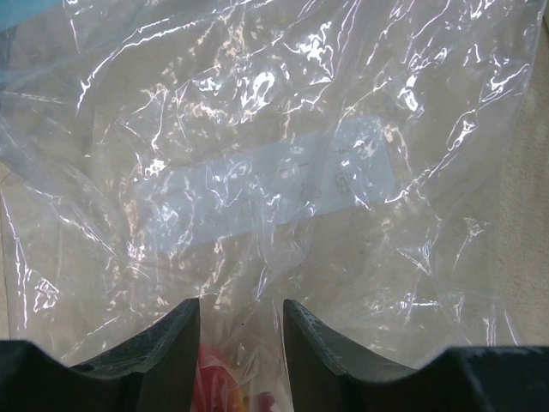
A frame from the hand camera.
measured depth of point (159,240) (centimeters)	18.7
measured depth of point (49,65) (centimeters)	19.0
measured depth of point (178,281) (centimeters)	18.7
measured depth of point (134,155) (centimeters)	18.7
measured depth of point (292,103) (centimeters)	18.0
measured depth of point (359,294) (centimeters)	18.0
